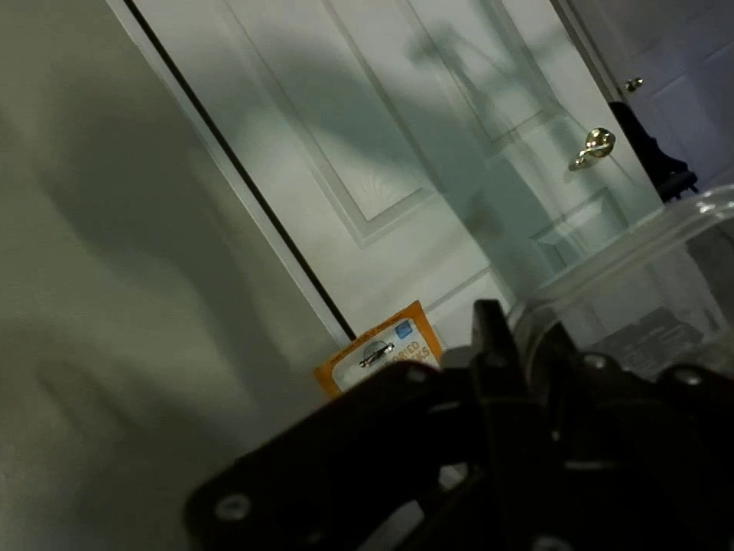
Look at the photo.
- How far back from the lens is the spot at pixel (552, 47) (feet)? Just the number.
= 4.2
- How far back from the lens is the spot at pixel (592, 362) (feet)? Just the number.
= 0.4
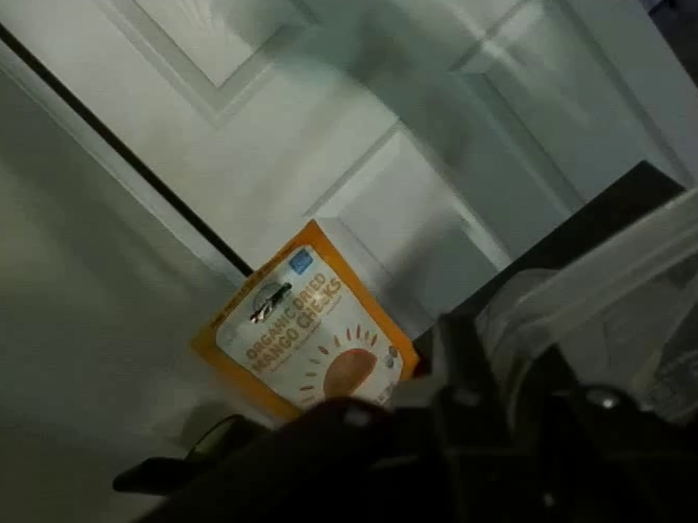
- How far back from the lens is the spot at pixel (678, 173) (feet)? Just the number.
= 5.1
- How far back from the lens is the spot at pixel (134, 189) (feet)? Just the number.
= 3.6
